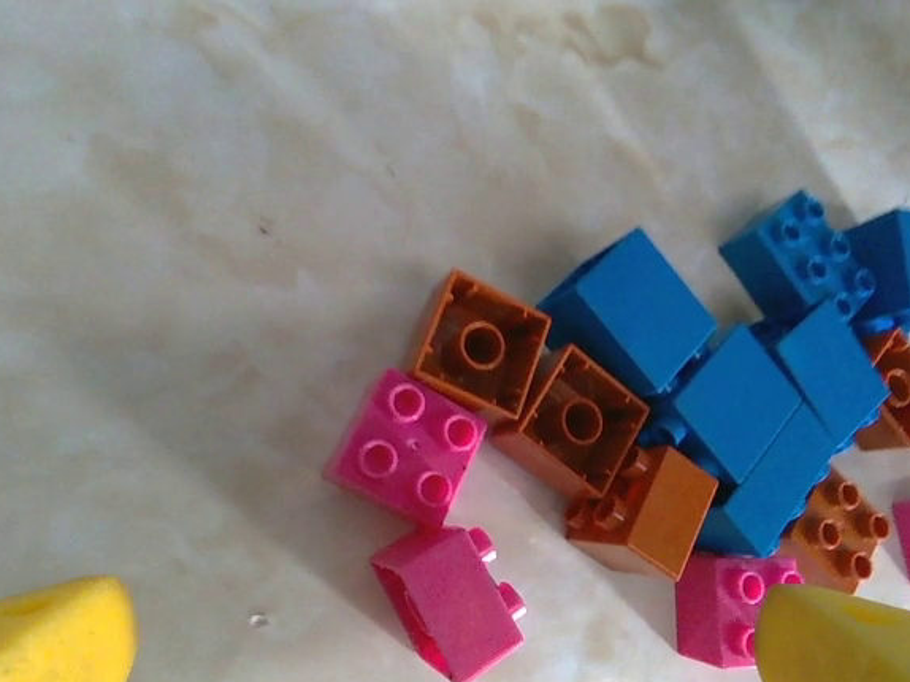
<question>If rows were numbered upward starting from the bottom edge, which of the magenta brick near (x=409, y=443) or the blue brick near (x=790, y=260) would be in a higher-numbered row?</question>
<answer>the blue brick</answer>
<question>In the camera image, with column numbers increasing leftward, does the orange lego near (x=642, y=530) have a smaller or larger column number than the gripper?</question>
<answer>smaller</answer>
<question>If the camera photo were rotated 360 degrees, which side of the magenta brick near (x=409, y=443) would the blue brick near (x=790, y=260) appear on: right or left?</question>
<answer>right</answer>
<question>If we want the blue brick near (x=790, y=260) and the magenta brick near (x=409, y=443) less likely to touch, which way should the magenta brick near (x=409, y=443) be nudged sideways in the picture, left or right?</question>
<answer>left</answer>
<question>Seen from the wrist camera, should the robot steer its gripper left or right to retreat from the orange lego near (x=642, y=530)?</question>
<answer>left</answer>
